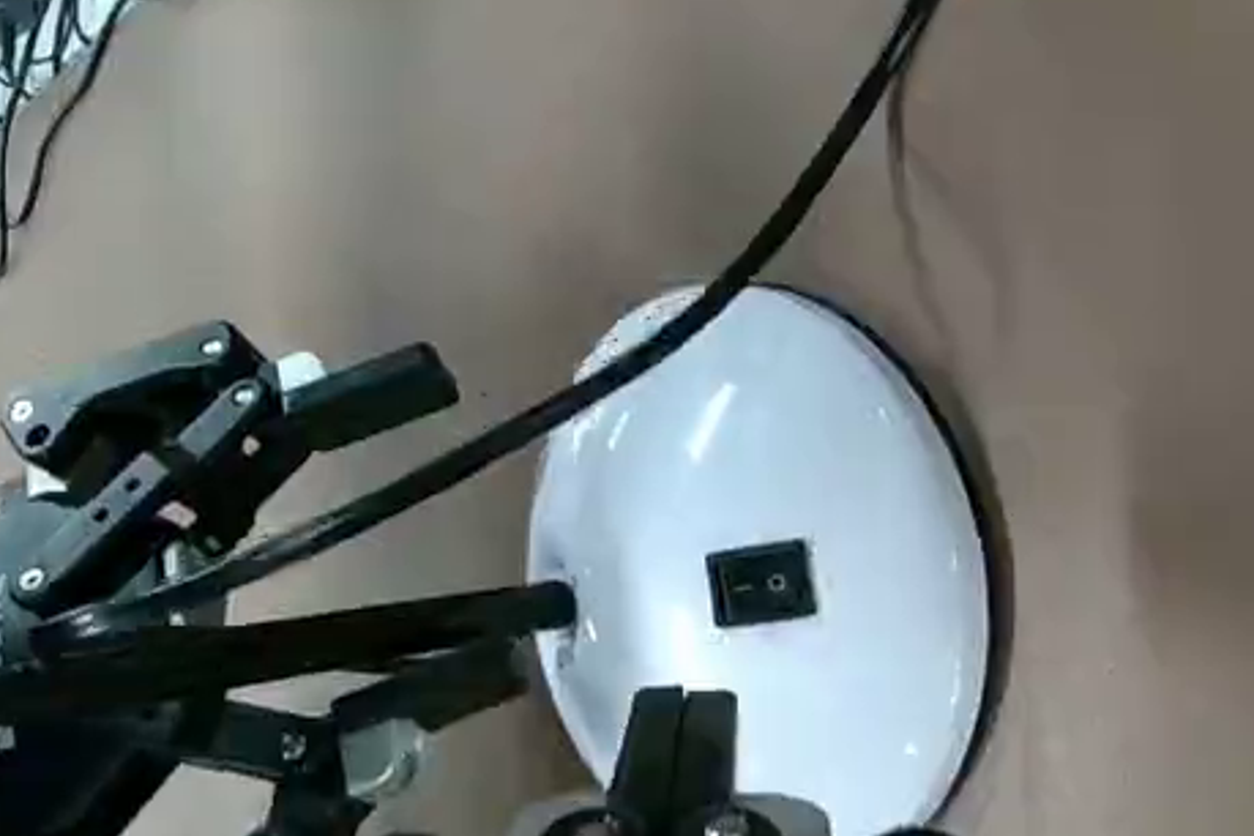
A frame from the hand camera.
(1) How far should the jaws open to grab the small black switch located at [763, 583]? Measure in mm. Just the number.
Solution: 16
